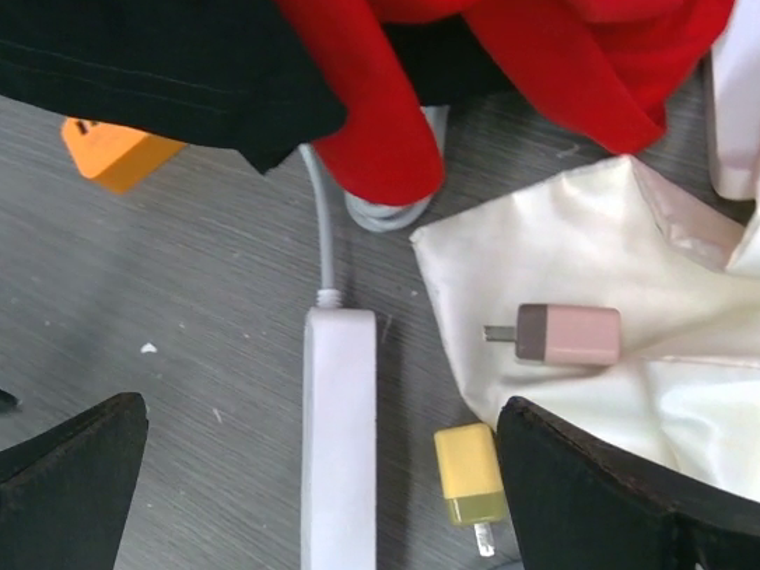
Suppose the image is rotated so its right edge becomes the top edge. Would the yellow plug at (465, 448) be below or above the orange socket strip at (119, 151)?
Above
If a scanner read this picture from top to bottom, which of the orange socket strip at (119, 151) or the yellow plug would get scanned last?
The yellow plug
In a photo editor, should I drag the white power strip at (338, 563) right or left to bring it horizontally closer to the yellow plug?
Right
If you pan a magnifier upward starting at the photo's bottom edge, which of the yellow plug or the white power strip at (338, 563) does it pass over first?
The white power strip
